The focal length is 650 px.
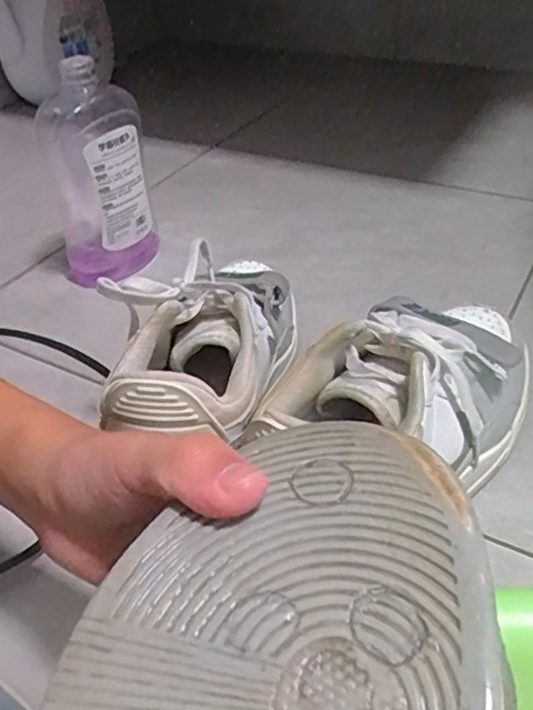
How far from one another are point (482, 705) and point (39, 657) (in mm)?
252

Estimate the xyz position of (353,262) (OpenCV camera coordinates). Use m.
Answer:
(0.078, -0.083, 0.575)

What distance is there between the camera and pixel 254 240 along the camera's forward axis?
1.978 feet

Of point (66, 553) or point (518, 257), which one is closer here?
point (66, 553)

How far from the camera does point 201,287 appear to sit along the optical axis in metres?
0.374

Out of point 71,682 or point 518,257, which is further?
point 518,257

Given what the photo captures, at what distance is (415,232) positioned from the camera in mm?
605

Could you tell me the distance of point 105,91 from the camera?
1.684ft

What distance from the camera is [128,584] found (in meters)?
0.156

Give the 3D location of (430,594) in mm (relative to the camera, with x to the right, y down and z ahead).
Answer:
(35, 52, 142)

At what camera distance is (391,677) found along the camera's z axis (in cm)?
13.2

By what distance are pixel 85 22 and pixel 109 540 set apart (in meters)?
0.941

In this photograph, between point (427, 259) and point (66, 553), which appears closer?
point (66, 553)

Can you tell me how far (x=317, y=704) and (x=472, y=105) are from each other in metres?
0.900

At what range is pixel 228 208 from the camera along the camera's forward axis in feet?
2.169

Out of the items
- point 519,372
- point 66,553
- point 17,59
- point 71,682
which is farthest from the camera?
point 17,59

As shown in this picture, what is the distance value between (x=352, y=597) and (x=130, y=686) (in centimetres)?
5.1

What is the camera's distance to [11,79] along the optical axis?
0.910 meters

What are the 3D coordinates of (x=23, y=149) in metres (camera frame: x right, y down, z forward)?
(-0.344, -0.292, 0.907)

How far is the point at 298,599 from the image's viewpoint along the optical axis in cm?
14.6

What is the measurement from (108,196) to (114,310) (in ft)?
0.312

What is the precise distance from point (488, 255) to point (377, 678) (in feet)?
1.630

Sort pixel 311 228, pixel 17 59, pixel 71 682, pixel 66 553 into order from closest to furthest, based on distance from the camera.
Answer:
pixel 71 682, pixel 66 553, pixel 311 228, pixel 17 59
